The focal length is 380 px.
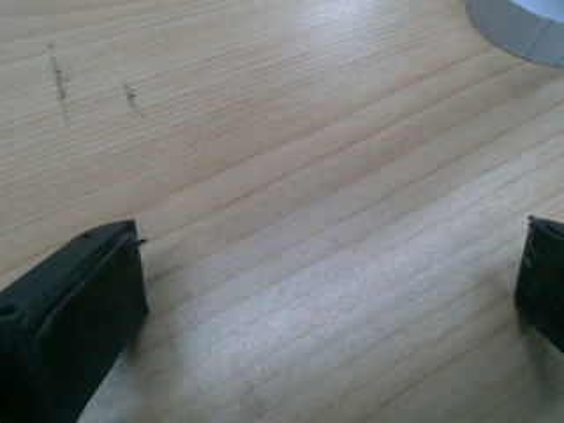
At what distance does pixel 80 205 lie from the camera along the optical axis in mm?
111

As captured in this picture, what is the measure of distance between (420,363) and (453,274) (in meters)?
0.03

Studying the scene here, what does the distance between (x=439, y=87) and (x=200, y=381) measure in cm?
11.5

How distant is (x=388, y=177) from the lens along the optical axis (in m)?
0.11

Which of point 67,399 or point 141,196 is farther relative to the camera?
point 141,196

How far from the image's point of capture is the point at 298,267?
10.1 centimetres

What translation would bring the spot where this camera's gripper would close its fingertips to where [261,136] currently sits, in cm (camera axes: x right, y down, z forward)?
(-1.8, -3.1, 0.7)

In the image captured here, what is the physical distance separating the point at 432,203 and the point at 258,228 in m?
0.05

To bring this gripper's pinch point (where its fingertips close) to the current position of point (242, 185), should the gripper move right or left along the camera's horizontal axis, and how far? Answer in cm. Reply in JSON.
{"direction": "left", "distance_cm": 2.3}

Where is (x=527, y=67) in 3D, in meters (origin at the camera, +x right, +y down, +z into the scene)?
(0.085, -0.050, 0.130)

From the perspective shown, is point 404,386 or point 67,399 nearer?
point 67,399

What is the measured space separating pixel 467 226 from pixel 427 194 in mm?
14

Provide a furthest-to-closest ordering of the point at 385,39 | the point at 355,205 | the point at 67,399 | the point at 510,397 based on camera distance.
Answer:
the point at 385,39, the point at 355,205, the point at 510,397, the point at 67,399

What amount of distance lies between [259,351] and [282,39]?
0.11m

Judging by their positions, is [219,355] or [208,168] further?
[208,168]

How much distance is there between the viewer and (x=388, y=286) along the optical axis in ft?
0.32

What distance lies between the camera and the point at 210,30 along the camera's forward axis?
0.14m

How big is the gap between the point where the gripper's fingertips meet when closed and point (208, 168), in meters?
0.04

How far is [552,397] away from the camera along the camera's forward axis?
85 mm

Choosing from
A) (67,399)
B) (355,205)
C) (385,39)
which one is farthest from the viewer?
(385,39)

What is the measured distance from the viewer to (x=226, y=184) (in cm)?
11.3

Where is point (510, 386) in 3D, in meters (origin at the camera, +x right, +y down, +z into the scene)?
(0.053, 0.040, 0.086)

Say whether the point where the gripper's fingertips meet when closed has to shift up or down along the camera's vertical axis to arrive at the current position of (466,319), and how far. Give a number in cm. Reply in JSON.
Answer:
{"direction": "down", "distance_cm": 1.9}

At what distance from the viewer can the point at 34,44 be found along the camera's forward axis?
0.464ft

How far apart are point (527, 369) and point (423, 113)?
7.8 cm

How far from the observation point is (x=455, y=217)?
0.11 meters

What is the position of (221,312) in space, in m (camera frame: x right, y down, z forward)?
(-0.015, 0.025, 0.096)
